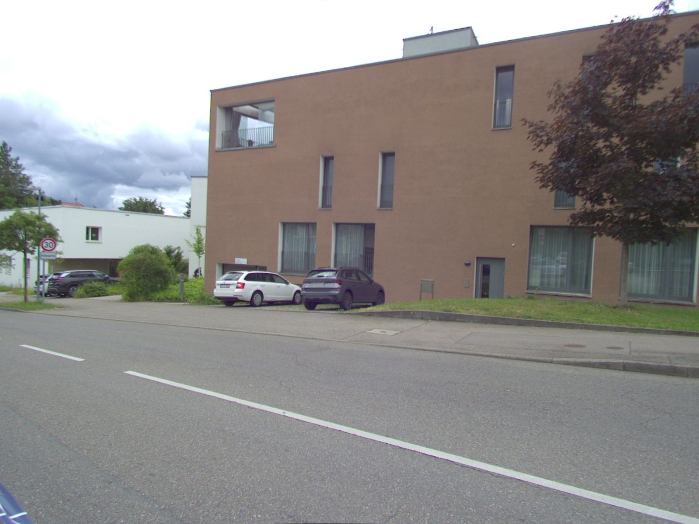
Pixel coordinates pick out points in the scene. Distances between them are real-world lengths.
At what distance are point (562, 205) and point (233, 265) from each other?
16119 millimetres

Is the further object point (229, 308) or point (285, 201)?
point (285, 201)

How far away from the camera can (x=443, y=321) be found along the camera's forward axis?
11.9 metres

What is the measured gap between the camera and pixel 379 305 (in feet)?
57.1

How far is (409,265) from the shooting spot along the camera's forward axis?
19.6m

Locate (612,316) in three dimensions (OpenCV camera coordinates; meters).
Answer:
(6.57, 1.33, 11.27)

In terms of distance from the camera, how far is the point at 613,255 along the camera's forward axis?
16.5 metres

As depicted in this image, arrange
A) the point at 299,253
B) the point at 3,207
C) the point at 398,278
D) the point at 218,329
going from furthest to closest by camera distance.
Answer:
the point at 3,207, the point at 299,253, the point at 398,278, the point at 218,329

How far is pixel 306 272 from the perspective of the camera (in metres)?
22.2

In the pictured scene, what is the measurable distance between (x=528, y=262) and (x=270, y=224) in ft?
40.9

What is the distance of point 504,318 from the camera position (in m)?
11.4

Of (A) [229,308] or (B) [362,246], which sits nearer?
(A) [229,308]

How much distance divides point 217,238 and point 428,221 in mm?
11890

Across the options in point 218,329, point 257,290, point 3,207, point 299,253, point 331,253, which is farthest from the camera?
point 3,207

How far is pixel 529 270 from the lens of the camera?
17.7 meters

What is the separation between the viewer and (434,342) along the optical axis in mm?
9922

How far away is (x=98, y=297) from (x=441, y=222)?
20954 millimetres

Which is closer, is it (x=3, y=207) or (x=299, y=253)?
(x=299, y=253)

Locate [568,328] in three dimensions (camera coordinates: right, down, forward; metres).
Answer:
(4.97, 1.48, 10.20)

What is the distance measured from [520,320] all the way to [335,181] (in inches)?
484

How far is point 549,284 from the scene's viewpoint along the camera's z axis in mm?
17924

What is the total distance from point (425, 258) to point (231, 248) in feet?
35.6

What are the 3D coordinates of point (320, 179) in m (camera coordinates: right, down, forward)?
(-1.45, -3.99, 21.55)
